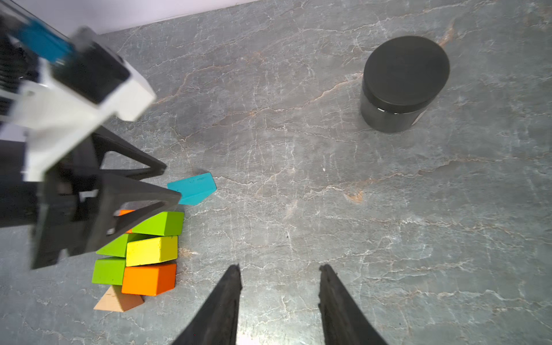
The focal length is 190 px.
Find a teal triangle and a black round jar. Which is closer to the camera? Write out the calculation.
Teal triangle: pixel (194, 187), depth ≈ 22.1 cm
Black round jar: pixel (403, 84), depth ≈ 17.7 cm
Depths: 17.7 < 22.1
Closer to the camera: black round jar
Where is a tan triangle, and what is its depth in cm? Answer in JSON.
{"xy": [118, 300], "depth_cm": 25.2}
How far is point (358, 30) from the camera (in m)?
0.27
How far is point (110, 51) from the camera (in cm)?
11.3
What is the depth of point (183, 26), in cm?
39.4
